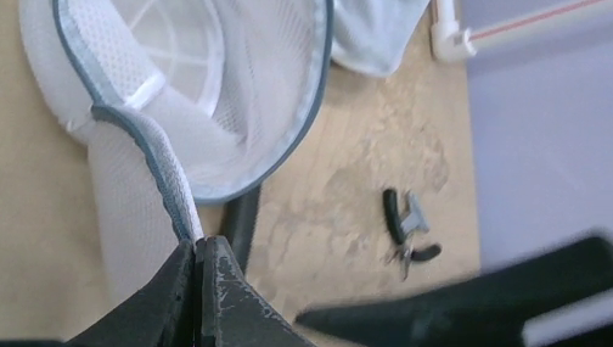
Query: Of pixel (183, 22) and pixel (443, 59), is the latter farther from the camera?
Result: yes
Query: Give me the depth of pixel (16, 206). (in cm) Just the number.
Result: 27.6
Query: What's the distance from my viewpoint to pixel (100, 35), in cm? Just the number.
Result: 22.7
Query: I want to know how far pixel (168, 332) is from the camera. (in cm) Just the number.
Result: 8.3
